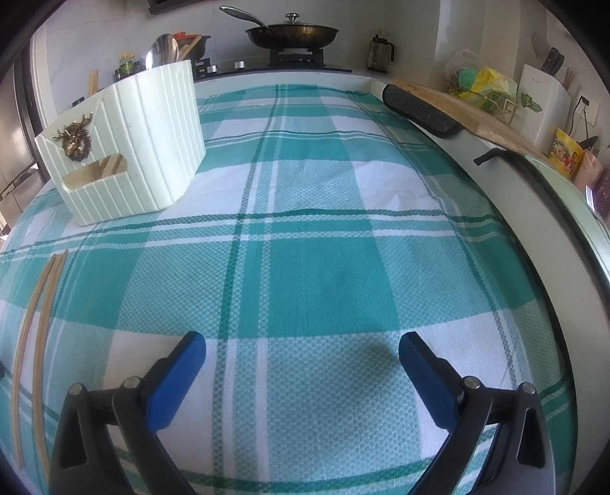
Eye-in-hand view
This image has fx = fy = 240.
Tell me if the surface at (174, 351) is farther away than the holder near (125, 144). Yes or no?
no
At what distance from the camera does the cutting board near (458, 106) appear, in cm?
Its depth is about 23.1 centimetres.
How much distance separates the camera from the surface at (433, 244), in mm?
It's roughly 158 millimetres from the lens.
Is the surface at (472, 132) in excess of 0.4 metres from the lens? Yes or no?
no
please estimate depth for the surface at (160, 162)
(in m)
0.154 metres from the camera.
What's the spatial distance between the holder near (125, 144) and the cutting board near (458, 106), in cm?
Best guess: 41.1 centimetres.
